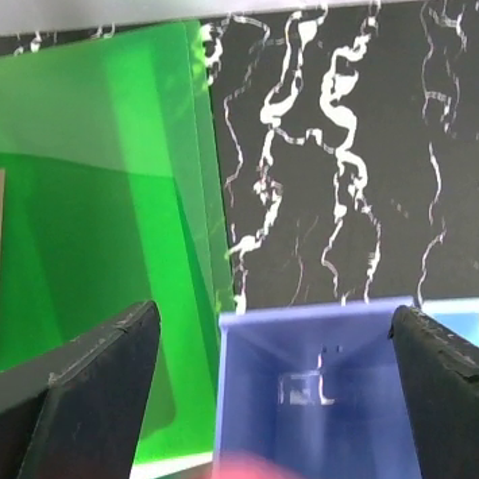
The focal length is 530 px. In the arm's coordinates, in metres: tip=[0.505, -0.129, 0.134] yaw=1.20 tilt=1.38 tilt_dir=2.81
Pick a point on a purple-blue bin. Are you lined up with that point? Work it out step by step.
Purple-blue bin: at (316, 316)
Spot straight below the gripper: (327, 413)
Gap right in the image ≈ 0.006 m (measured in the arm's xy plane; from this camera angle, the point appears left of the landing spot)
Gap up in the image ≈ 0.018 m
Image right, in the arm's axes = (cos(yaw), sin(yaw)) = (cos(1.20), sin(1.20)) = (0.362, 0.932)
Image up, in the arm's axes = (-sin(yaw), cos(yaw)) = (-0.932, 0.362)
Move = gap right × image right + gap up × image up = 0.006 × (0.362, 0.932) + 0.018 × (-0.932, 0.362) = (-0.015, 0.012) m
New position = tip + move = (0.505, -0.129) + (-0.015, 0.012) = (0.490, -0.117) m
Distance to move = √((-0.015)² + 0.012²) = 0.019 m
Lined up (within 0.02 m)? 0.019 < 0.02, so yes
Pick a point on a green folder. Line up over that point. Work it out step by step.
Green folder: at (50, 262)
Spot straight below the gripper: (327, 413)
Gap right in the image ≈ -0.166 m
Gap up in the image ≈ 0.096 m
Image right, in the arm's axes = (cos(yaw), sin(yaw)) = (cos(1.20), sin(1.20)) = (0.362, 0.932)
Image up, in the arm's axes = (-sin(yaw), cos(yaw)) = (-0.932, 0.362)
Move = gap right × image right + gap up × image up = -0.166 × (0.362, 0.932) + 0.096 × (-0.932, 0.362) = (-0.150, -0.120) m
New position = tip + move = (0.505, -0.129) + (-0.150, -0.120) = (0.355, -0.249) m
Distance to move = √((-0.150)² + (-0.120)²) = 0.192 m
Lined up before moving (within 0.02 m)? 0.192 ≥ 0.02, so no
